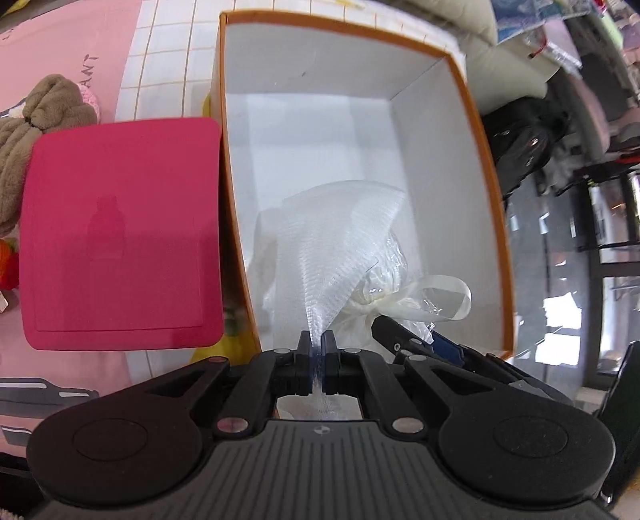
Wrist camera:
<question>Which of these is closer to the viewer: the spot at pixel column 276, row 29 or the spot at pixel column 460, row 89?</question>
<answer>The spot at pixel column 276, row 29 is nearer.</answer>
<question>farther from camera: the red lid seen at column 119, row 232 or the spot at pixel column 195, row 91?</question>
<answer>The spot at pixel column 195, row 91 is deeper.</answer>
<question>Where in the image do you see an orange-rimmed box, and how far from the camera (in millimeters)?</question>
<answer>column 472, row 120, 239 millimeters</answer>
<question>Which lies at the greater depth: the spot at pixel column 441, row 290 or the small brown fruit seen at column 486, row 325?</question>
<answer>This photo doesn't show any small brown fruit.</answer>
